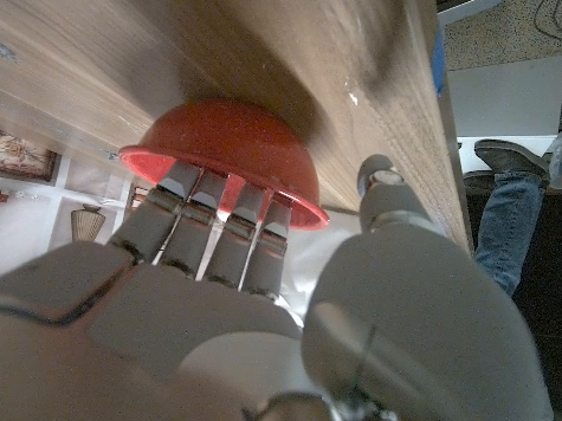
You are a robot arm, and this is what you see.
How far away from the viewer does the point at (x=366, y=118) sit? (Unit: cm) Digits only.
16.0
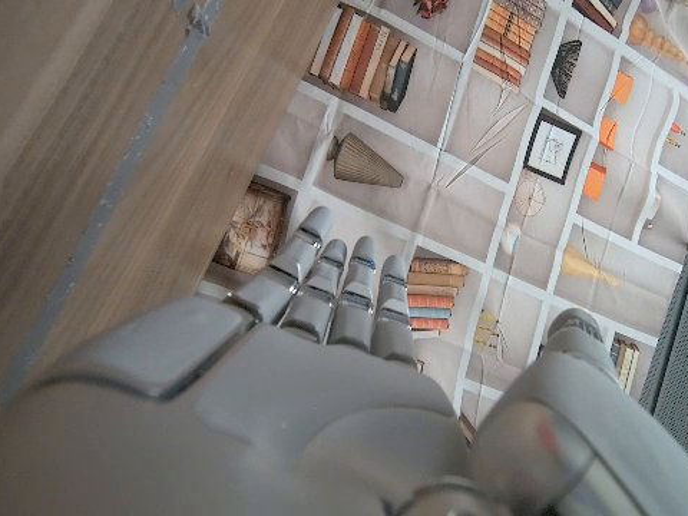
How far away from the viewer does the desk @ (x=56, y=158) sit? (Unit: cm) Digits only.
21.2
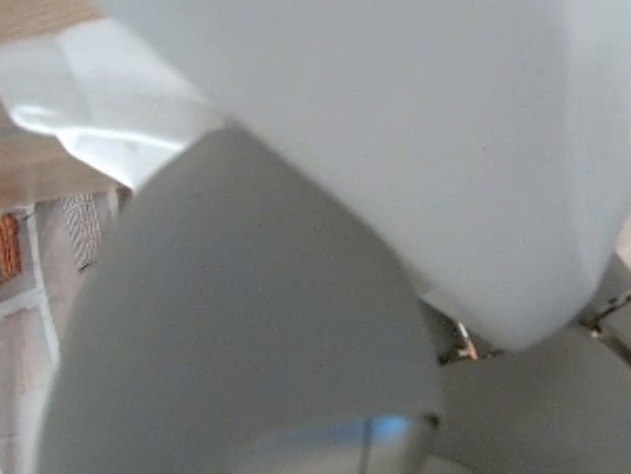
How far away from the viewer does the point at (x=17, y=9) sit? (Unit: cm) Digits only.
31.3
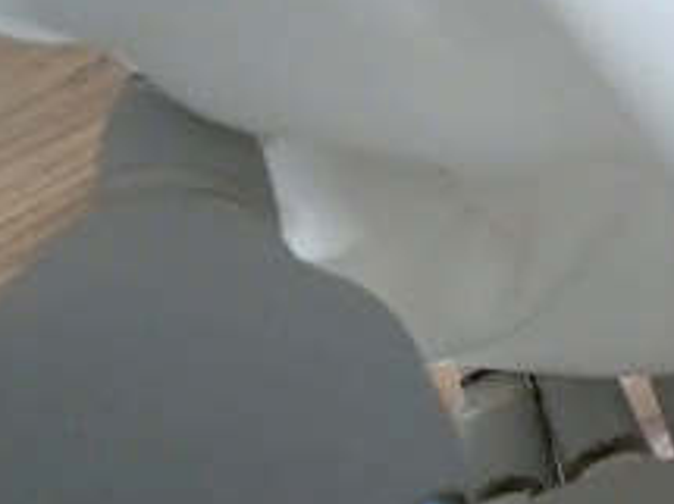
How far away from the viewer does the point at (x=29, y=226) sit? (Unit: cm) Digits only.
18.8
